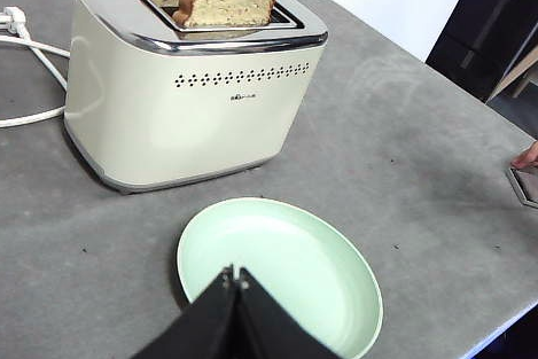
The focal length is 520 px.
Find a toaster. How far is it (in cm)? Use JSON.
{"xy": [173, 104], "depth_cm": 47.2}
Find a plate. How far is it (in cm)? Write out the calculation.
Location: (303, 262)
Endpoints: (184, 231), (382, 307)
Apparent size = √((382 - 184)² + (307 - 231)²) = 212 px
Physical size ≈ 20.1 cm
Depth = focal length × physical size / apparent size = 520 × 20.1 / 212 = 49.3 cm
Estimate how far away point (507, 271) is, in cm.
62.8
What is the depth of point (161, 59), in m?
0.436
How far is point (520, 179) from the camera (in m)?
0.808
